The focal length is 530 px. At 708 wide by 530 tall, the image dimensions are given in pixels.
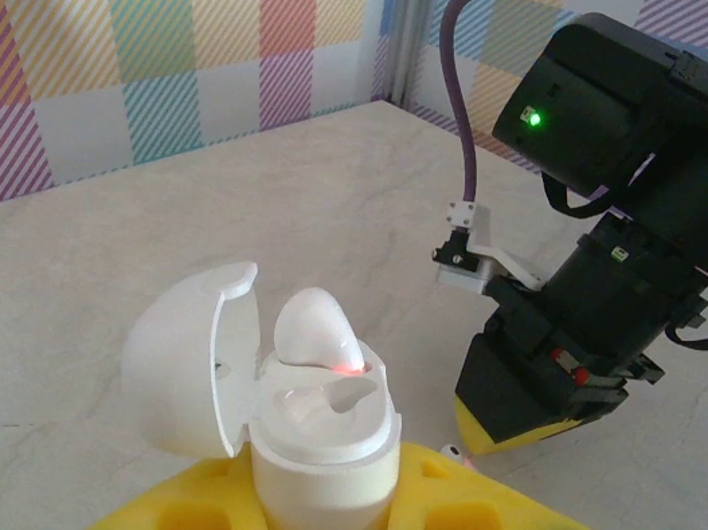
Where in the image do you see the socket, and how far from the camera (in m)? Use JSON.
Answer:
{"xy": [352, 393], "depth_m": 0.079}

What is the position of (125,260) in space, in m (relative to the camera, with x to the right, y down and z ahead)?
(-0.191, -0.003, 0.430)

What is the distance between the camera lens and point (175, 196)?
1.697 feet

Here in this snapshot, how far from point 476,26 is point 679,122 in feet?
1.81

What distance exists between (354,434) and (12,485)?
0.960 feet

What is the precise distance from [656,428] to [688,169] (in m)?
0.21

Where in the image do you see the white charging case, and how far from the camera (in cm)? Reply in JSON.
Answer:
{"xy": [320, 497], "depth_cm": 6.3}

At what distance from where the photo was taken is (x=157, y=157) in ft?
1.96

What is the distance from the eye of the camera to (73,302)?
385mm

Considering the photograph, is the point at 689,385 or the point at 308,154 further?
the point at 308,154

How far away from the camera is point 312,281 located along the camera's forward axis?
0.44 m

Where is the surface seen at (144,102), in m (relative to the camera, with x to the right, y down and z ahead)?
(-0.223, -0.173, 0.553)

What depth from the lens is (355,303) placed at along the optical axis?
1.396ft

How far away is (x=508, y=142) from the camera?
10.57 inches

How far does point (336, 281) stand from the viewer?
17.51 inches

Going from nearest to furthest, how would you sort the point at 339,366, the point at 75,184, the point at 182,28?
the point at 339,366
the point at 75,184
the point at 182,28

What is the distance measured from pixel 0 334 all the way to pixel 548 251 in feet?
1.55

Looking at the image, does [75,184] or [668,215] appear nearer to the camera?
[668,215]

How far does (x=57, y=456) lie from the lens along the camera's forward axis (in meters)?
0.29
